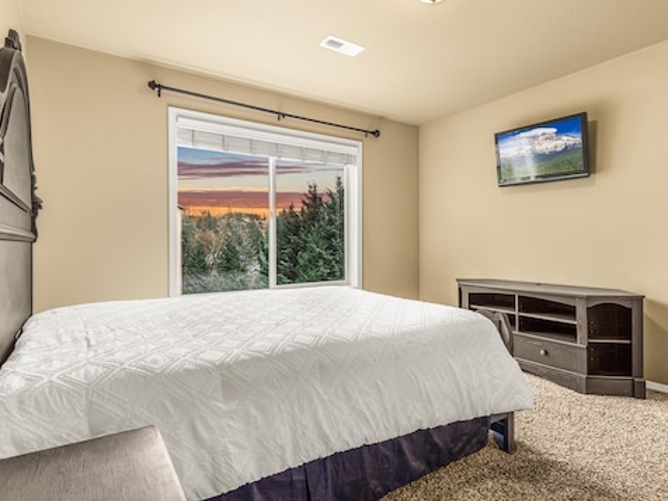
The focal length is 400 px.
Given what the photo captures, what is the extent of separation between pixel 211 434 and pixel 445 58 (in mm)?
3083

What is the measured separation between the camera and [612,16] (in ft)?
8.32

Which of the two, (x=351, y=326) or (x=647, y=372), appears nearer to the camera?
(x=351, y=326)

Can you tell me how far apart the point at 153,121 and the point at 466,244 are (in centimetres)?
323

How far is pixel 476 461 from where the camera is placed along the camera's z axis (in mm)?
1890

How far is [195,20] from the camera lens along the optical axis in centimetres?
260

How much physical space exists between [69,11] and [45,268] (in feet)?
5.48

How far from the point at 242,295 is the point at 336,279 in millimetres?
1886

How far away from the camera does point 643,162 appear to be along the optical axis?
299 cm

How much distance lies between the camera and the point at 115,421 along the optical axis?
1051mm

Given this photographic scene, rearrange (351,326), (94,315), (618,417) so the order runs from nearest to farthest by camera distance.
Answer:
(351,326) → (94,315) → (618,417)

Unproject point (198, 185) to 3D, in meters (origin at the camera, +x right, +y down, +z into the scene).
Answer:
(-1.23, -0.58, 3.66)

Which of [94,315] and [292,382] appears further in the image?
[94,315]

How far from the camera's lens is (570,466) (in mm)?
1845

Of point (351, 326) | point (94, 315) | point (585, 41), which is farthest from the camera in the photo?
point (585, 41)

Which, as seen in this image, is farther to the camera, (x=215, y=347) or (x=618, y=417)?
(x=618, y=417)

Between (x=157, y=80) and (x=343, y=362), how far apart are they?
2897 millimetres

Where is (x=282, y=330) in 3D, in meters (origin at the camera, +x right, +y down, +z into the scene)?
(-0.21, 0.32, 1.60)

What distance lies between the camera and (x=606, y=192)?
3.19 meters

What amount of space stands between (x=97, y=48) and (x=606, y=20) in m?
3.52

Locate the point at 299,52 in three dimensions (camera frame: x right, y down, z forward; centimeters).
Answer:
(-26, -148, 302)

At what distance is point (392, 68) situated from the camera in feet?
10.8

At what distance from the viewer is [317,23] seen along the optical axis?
2628 mm
